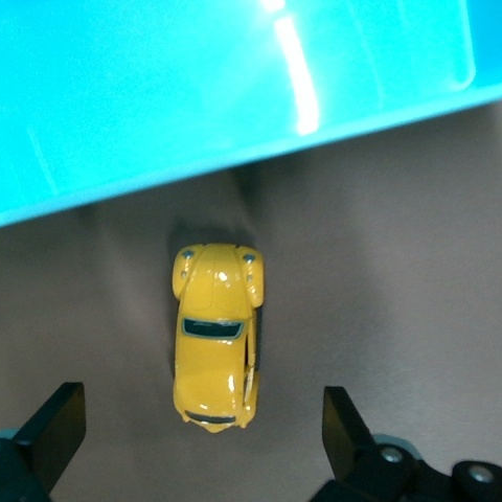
* **the turquoise bin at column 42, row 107 lateral offset from jaws:** Left: 4 inches
* **the yellow beetle car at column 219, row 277 offset from fingertips:** Right: 0 inches / up: 2 inches / forward: 2 inches
* **gripper line to the turquoise bin, vertical (wrist cam):** Up: 5 inches
